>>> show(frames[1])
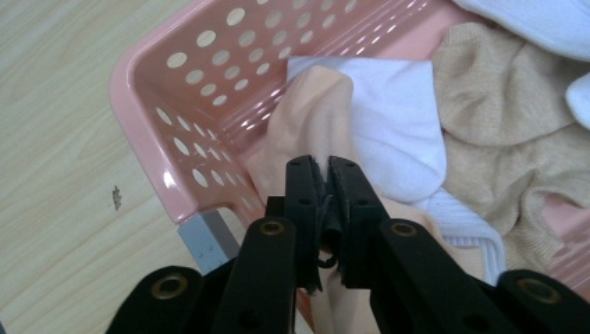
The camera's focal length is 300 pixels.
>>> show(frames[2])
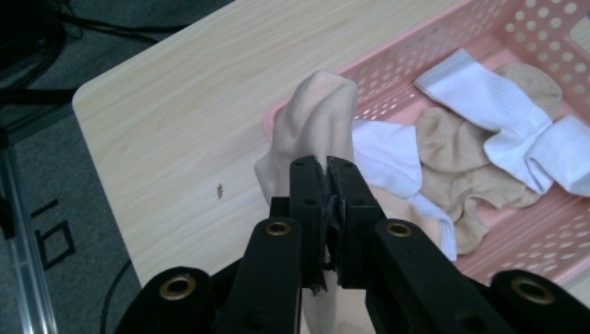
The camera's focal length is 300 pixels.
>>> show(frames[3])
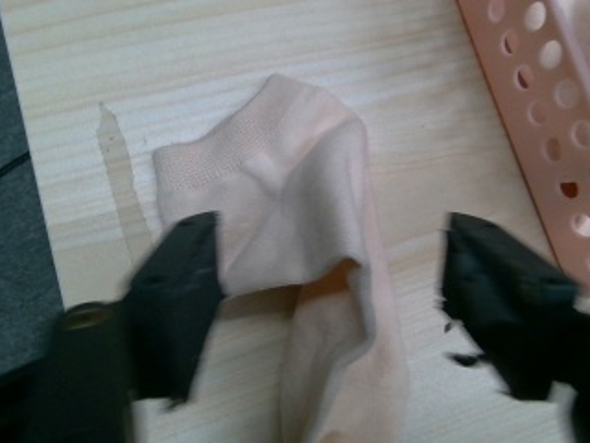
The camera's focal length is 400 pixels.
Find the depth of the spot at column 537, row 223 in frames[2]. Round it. about 27 cm
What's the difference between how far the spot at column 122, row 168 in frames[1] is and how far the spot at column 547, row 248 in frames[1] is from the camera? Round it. about 5 cm
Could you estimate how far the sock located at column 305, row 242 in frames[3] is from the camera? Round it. about 14 cm
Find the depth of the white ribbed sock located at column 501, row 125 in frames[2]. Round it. about 27 cm
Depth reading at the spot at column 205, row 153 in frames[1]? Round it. about 14 cm
